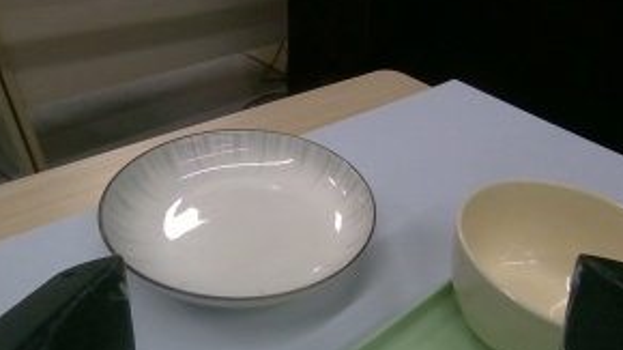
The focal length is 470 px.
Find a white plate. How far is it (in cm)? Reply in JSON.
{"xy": [235, 215], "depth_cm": 33.6}
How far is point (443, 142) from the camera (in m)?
0.437
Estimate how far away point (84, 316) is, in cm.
7.4
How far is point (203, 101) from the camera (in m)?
1.699
